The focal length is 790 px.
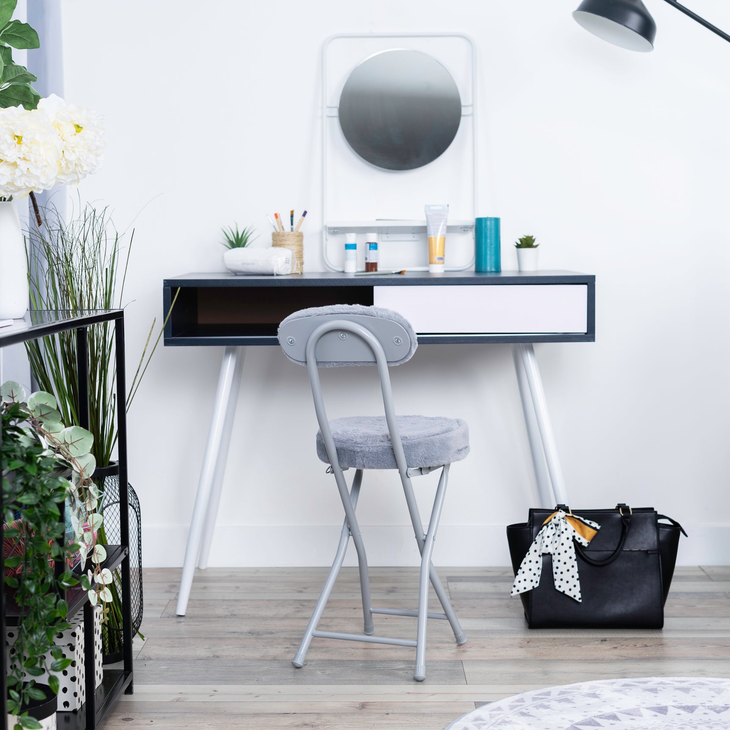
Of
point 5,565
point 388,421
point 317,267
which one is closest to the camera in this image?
point 5,565

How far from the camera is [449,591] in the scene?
231 centimetres

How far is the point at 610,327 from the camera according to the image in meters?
2.51

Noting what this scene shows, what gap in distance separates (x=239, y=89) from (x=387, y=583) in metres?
1.59

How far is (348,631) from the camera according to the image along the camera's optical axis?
6.61ft

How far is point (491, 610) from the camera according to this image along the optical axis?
7.07 ft

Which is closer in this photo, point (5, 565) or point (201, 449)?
point (5, 565)

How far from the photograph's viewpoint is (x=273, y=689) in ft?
5.62

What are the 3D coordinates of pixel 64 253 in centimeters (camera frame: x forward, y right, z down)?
(173, -66, -25)

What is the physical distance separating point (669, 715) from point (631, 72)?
1832 mm

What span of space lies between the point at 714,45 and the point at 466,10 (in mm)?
768

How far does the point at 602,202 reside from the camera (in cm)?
246

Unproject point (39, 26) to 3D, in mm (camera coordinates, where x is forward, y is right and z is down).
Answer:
(2312, -959, -997)

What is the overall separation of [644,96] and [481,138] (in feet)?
1.69

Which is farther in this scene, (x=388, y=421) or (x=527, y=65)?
(x=527, y=65)

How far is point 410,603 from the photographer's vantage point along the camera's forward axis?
7.23 ft

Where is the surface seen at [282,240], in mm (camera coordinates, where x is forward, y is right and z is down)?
(2381, -249, -376)

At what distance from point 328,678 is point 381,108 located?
1.65 metres

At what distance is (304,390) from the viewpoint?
2.55m

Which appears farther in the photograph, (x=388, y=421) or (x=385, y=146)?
(x=385, y=146)

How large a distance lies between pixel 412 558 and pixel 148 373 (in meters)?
1.04

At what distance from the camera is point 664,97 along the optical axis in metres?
2.43

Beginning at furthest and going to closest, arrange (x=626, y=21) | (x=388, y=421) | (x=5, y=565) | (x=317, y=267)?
(x=317, y=267)
(x=626, y=21)
(x=388, y=421)
(x=5, y=565)
